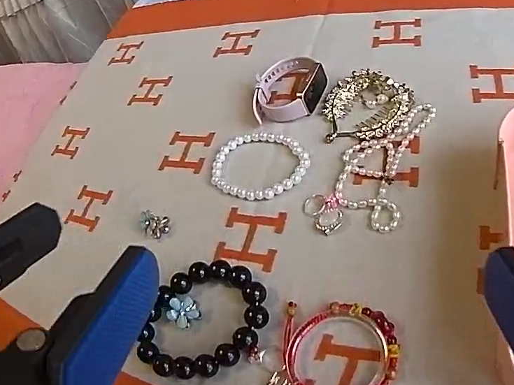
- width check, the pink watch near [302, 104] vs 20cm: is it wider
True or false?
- false
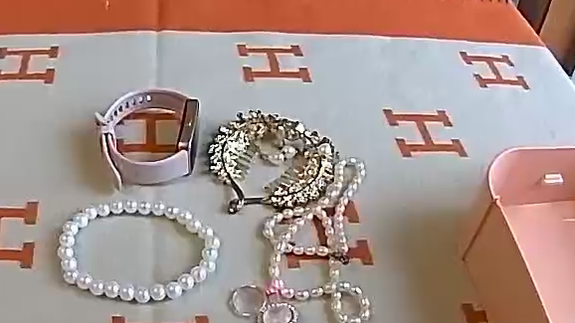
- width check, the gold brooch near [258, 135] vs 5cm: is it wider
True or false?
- true
